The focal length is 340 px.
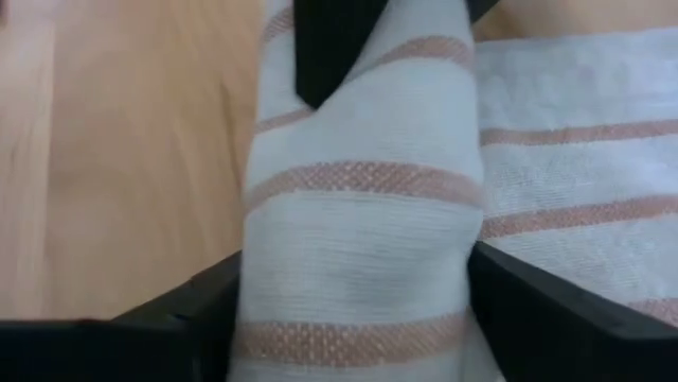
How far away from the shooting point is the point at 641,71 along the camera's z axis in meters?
0.132

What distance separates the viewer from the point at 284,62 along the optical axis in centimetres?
9.0

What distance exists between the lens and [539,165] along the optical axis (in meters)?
0.114

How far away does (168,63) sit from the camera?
14.4 cm

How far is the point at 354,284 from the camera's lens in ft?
0.250

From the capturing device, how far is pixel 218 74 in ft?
0.462

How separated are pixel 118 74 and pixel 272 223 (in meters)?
0.113

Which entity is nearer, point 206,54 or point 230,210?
point 230,210

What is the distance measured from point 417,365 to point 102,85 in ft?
0.510

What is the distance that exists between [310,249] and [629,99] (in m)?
0.133

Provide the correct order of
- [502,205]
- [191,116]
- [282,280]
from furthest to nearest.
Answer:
[191,116] → [502,205] → [282,280]

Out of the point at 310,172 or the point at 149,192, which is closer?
the point at 310,172

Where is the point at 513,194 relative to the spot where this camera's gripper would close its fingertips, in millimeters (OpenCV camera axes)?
(45, -18, 1)

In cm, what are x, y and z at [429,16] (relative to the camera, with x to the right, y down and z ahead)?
(2.4, -4.7, 9.2)

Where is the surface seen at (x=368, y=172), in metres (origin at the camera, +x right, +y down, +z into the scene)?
(0.006, -0.005, 0.080)

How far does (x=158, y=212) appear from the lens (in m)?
0.117

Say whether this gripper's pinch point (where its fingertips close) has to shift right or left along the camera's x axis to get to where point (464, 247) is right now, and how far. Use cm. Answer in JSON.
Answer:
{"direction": "right", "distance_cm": 2.2}

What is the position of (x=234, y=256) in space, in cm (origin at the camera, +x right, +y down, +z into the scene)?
(-2.8, 1.6, 8.9)

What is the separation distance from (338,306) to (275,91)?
0.056 m

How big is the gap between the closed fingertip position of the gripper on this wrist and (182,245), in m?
0.063

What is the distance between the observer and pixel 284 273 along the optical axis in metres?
0.077

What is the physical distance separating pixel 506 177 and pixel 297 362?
0.283ft

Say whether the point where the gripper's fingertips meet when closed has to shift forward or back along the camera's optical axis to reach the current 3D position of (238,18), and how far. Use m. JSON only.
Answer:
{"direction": "forward", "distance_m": 0.044}

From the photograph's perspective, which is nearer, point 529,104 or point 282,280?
point 282,280

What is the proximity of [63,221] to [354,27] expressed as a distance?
0.116m

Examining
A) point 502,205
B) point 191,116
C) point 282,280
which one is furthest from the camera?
point 191,116

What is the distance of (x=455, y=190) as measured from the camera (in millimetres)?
84
